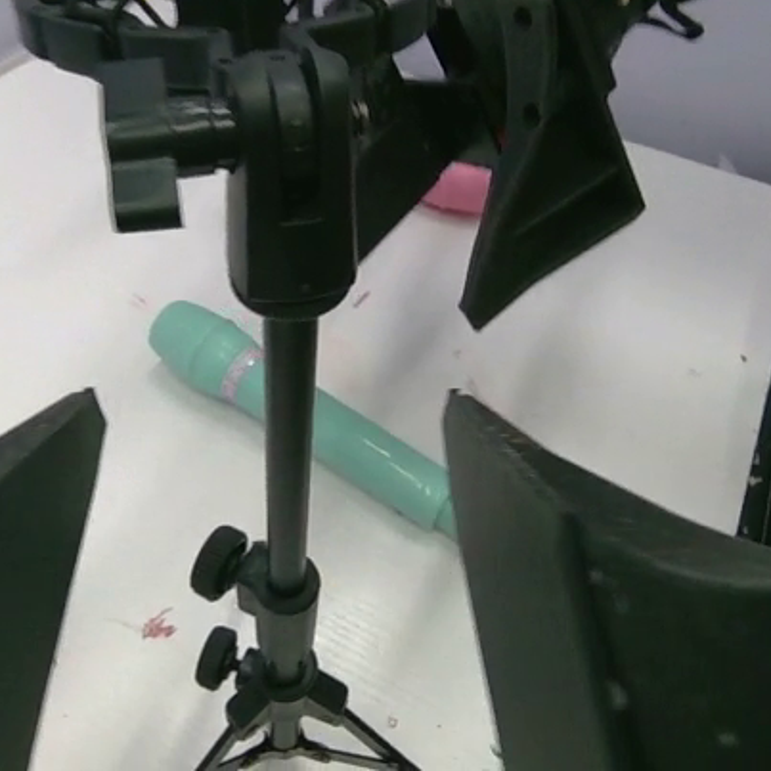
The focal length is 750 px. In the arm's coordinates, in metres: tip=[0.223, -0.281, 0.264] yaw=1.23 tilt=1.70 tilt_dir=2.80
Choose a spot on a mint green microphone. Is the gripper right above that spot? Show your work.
Mint green microphone: at (203, 349)
Going straight down, the gripper lands at: (271, 415)
Error right in the image ≈ -0.047 m
Error up in the image ≈ 0.207 m
Image right, in the arm's axes = (cos(yaw), sin(yaw)) = (cos(1.23), sin(1.23)) = (0.334, 0.942)
Image up, in the arm's axes = (-sin(yaw), cos(yaw)) = (-0.942, 0.334)
Move = error right × image right + error up × image up = -0.047 × (0.334, 0.942) + 0.207 × (-0.942, 0.334) = (-0.211, 0.025) m
Target = tip + move = (0.223, -0.281) + (-0.211, 0.025) = (0.012, -0.256) m
Length of the move = √((-0.211)² + 0.025²) = 0.212 m
Lined up (within 0.02 m)? 0.212 ≥ 0.02, so no
